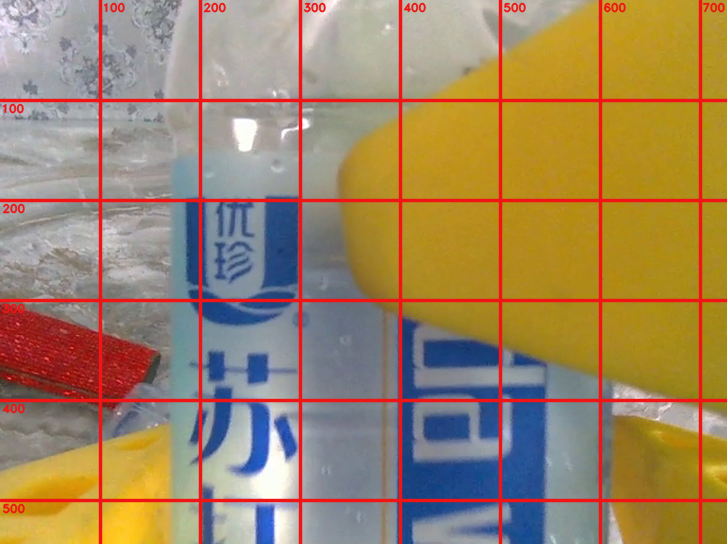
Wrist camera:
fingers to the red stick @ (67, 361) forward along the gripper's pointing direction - 14.5 cm.
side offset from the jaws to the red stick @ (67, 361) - 18.7 cm to the left.
